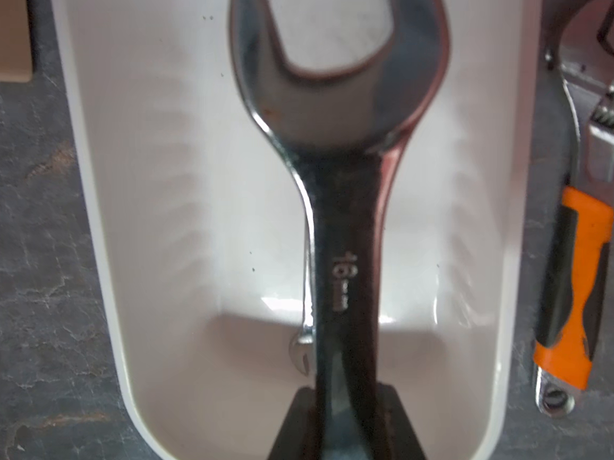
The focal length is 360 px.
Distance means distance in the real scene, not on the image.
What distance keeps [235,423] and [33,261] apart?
166mm

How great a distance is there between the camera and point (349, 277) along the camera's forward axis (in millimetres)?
70

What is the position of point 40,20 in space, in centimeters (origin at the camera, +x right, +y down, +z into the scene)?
(-14.5, -10.8, 20.6)

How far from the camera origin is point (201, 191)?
20.4cm

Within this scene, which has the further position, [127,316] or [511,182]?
[127,316]

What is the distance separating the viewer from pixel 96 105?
143 millimetres

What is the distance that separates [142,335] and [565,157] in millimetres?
219

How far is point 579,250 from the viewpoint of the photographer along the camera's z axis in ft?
0.538

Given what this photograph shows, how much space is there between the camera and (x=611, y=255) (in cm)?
17.4

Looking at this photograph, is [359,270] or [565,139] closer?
[359,270]

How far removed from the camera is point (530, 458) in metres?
0.216

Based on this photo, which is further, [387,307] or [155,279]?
[387,307]

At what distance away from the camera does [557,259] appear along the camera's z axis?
0.563 feet

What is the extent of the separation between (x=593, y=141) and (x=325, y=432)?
170 millimetres

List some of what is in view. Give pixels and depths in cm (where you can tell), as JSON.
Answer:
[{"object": "orange-handled adjustable wrench", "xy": [572, 277], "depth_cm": 16.8}, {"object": "white storage box", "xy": [88, 168], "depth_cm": 14.7}, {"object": "large chrome open-end wrench", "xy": [339, 84]}, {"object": "smaller wrench", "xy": [302, 344]}]

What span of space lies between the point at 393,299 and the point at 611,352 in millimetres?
124

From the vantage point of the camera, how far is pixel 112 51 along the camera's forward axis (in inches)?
5.63

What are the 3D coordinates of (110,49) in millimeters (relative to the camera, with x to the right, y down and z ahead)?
(-75, -65, 142)
